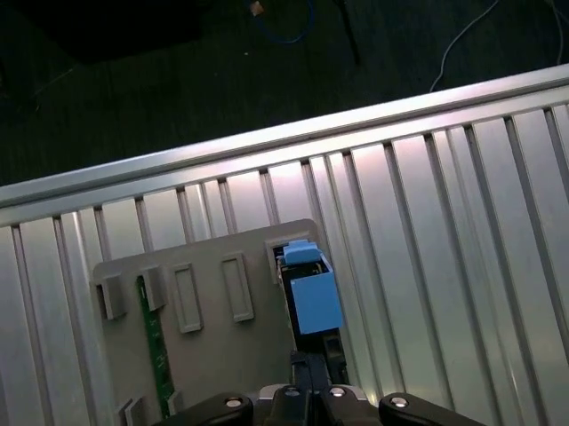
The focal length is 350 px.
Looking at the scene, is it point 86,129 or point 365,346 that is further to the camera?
point 86,129

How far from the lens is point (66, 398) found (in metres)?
0.314

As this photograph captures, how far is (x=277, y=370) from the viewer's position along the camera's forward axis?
1.023 ft

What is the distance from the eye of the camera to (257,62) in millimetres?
1186

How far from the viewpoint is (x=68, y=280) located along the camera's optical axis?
1.054 ft

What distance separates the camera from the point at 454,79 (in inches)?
46.88

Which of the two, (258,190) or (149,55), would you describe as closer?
(258,190)

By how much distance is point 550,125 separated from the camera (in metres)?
0.337

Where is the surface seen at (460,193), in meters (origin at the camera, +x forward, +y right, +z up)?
(0.330, 0.166, 0.023)

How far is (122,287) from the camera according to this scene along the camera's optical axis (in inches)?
12.30

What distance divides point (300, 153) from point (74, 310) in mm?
254

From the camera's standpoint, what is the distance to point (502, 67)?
3.932 feet

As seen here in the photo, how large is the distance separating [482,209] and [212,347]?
28.0cm

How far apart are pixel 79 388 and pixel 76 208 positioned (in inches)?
6.46

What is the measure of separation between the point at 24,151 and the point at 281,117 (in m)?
0.866

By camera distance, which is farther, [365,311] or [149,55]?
[149,55]

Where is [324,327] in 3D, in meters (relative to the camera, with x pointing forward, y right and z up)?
(0.165, 0.019, -0.052)

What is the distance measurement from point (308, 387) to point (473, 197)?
0.280m

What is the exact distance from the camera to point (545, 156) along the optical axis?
1.089 feet

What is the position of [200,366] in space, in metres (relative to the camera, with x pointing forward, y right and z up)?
(0.311, -0.075, -0.133)

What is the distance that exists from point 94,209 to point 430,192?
0.316 m
